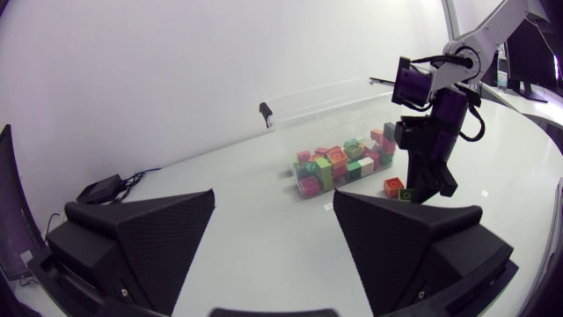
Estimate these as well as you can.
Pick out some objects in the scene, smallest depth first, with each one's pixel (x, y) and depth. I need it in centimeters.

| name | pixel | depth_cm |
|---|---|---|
| green toy block | [404, 195] | 29.1 |
| red toy block | [391, 187] | 31.7 |
| clear plastic box | [332, 136] | 32.6 |
| red toy block | [303, 157] | 33.8 |
| red toy block | [376, 135] | 34.7 |
| red toy block | [338, 158] | 35.3 |
| green toy block | [353, 152] | 35.4 |
| green toy block | [323, 166] | 35.5 |
| red toy block | [388, 146] | 36.6 |
| red toy block | [341, 171] | 36.9 |
| red toy block | [310, 186] | 36.9 |
| red toy block | [375, 156] | 37.1 |
| green toy block | [354, 169] | 37.5 |
| green toy block | [385, 159] | 38.2 |

